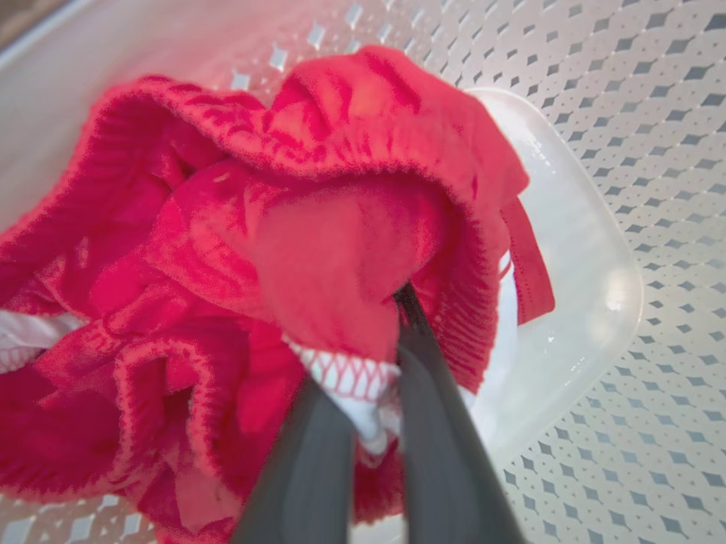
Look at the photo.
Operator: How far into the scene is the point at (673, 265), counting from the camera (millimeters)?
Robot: 197 mm.
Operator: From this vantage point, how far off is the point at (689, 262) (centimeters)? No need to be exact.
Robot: 19 cm.
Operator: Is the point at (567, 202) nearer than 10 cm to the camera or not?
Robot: No.
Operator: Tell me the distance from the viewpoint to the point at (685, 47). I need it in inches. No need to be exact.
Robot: 5 in.
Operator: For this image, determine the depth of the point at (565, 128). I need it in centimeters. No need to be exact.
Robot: 20 cm.
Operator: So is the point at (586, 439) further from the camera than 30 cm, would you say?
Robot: No.
